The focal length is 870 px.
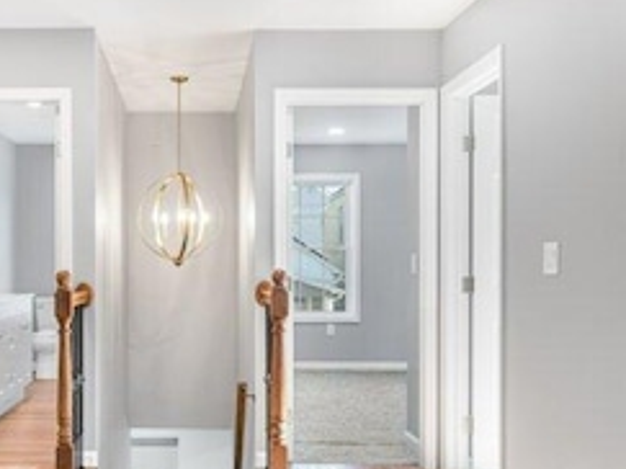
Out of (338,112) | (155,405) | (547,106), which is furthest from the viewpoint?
(338,112)

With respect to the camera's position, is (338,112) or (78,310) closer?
(78,310)

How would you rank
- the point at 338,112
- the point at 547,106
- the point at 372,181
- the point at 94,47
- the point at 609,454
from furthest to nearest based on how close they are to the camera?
the point at 372,181 > the point at 338,112 > the point at 94,47 > the point at 547,106 > the point at 609,454

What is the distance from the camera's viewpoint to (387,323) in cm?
1048

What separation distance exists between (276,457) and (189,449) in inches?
131

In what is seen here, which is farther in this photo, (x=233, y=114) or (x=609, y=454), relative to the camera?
(x=233, y=114)

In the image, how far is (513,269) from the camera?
163 inches

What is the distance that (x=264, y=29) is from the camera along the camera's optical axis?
203 inches

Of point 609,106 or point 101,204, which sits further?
point 101,204

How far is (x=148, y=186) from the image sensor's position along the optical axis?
748 centimetres

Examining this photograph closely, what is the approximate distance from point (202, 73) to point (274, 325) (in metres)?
2.49

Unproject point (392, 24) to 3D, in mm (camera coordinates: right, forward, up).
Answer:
(416, 5150, 1157)

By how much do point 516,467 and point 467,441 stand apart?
1.07 m

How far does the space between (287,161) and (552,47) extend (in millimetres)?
1798

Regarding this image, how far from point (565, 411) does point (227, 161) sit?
4.68m

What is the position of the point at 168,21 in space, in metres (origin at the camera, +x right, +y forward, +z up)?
(-0.83, 4.95, 1.18)

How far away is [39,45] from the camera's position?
16.2 feet

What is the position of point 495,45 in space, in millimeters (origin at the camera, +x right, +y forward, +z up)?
(835, 4417, 877)

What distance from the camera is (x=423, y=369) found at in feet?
16.9

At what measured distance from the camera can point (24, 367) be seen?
741cm

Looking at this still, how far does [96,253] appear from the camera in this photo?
5035 mm

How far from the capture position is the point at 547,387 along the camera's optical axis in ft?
12.2

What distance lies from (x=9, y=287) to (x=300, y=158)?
3.74 m
